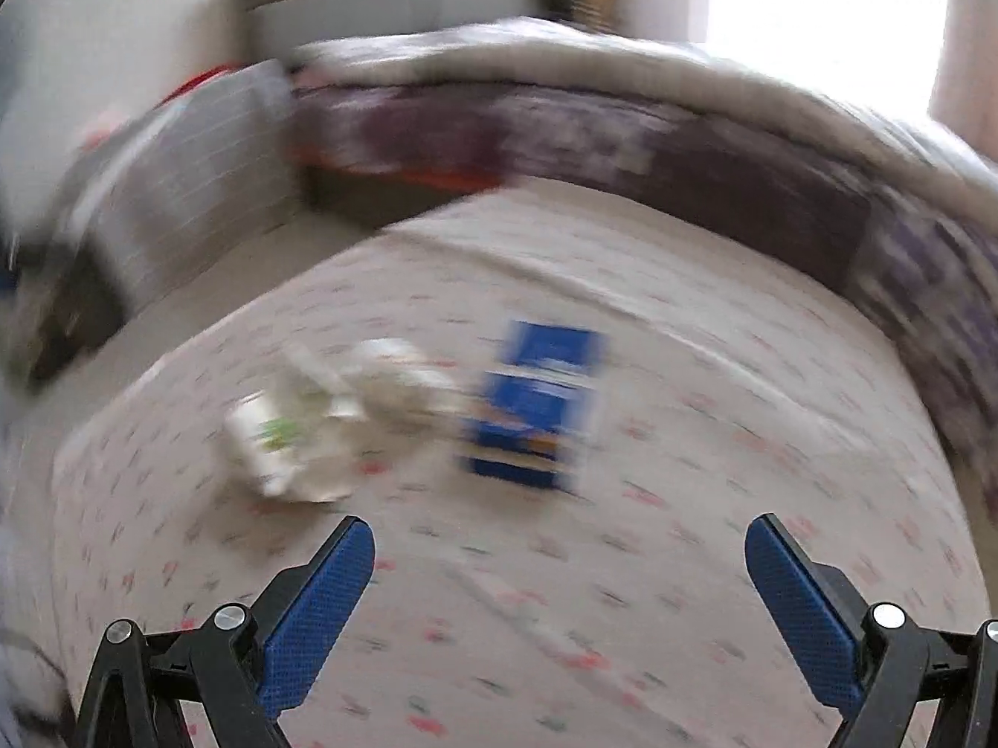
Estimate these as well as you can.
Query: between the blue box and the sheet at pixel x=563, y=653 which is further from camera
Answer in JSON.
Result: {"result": "blue box"}
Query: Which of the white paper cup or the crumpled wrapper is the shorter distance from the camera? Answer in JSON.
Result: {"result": "white paper cup"}
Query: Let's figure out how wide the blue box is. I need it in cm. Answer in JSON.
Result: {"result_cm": 5.9}
